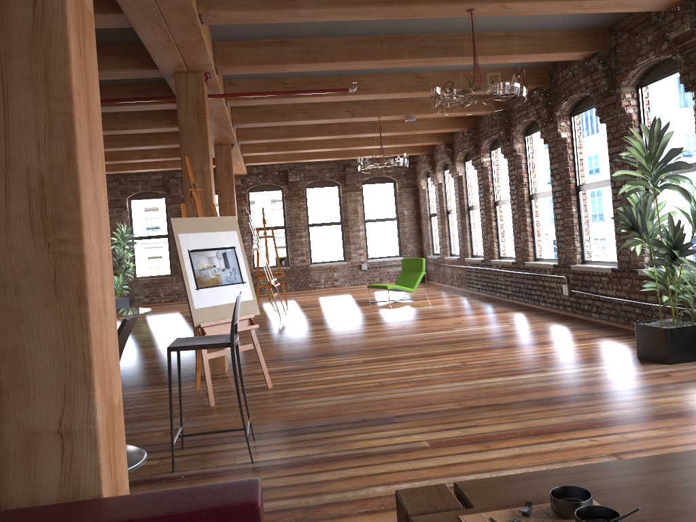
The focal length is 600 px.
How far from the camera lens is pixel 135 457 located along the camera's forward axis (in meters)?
3.67

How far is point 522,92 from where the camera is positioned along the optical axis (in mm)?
4854

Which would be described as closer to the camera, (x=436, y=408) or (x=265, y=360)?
(x=436, y=408)

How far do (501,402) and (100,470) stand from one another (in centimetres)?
323

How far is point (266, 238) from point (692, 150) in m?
9.32

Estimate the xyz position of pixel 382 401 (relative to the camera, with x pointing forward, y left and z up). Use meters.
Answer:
(4.64, -0.26, -1.29)

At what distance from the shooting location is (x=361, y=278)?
15.6 metres

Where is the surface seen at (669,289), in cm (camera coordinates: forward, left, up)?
(524, -279, -49)

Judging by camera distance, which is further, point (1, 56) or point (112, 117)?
point (112, 117)

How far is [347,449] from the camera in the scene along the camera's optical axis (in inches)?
143

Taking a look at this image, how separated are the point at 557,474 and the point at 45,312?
1.53 m

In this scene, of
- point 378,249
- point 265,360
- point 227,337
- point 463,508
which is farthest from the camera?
point 378,249

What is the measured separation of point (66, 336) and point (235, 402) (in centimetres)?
339

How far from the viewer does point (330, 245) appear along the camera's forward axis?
1570 centimetres

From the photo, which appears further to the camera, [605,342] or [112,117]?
[112,117]

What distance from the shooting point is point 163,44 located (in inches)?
207

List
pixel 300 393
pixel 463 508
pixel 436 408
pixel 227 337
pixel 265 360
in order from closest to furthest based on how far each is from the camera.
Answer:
pixel 463 508 < pixel 227 337 < pixel 436 408 < pixel 300 393 < pixel 265 360

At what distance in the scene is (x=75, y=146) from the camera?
68.9 inches

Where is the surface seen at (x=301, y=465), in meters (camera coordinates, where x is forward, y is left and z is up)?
(3.44, 0.27, -1.32)

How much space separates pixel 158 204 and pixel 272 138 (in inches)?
230

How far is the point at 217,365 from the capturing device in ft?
20.0

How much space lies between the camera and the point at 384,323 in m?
8.81

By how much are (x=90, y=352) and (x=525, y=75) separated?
4.17 m
